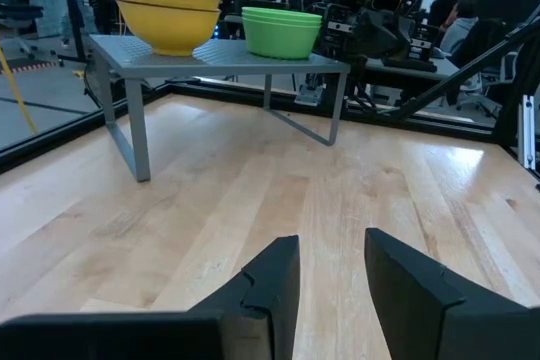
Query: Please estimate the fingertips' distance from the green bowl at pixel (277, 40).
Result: Distance is 15.6 in.
